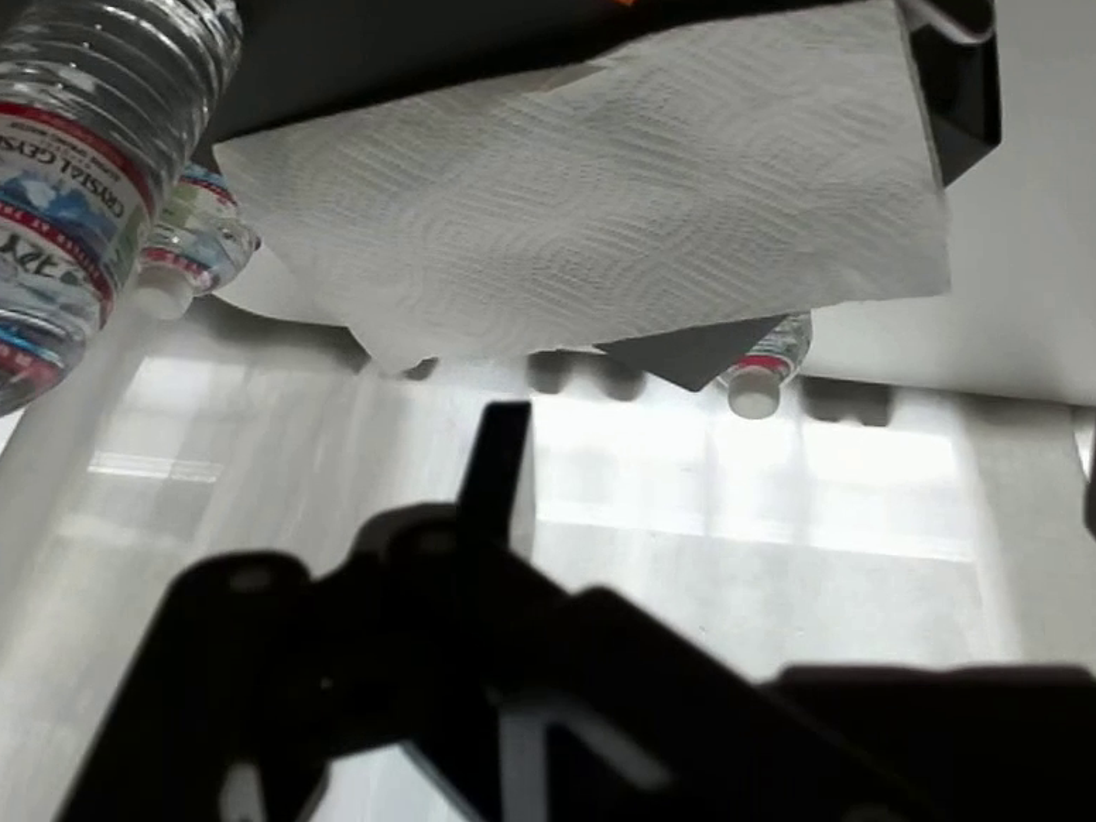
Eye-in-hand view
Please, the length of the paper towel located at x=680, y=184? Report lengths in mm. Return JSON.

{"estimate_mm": 280}

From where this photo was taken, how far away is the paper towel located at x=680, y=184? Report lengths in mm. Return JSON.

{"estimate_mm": 411}

